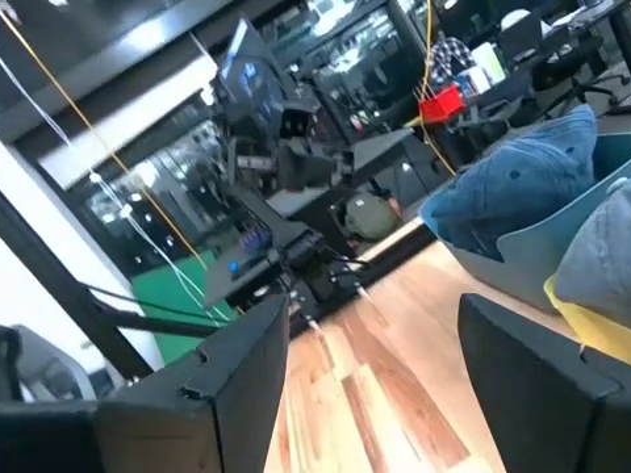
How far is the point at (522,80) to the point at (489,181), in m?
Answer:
2.562
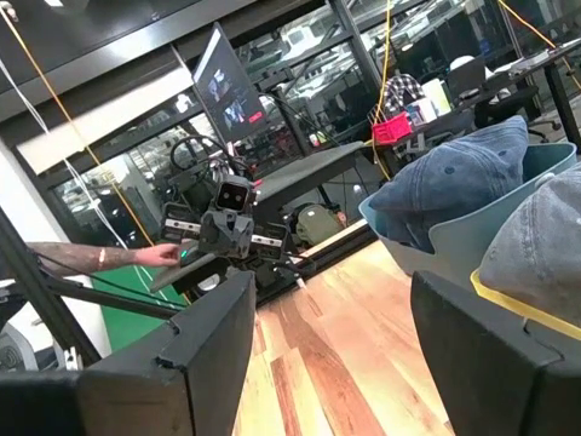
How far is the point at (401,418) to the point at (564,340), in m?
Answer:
0.323
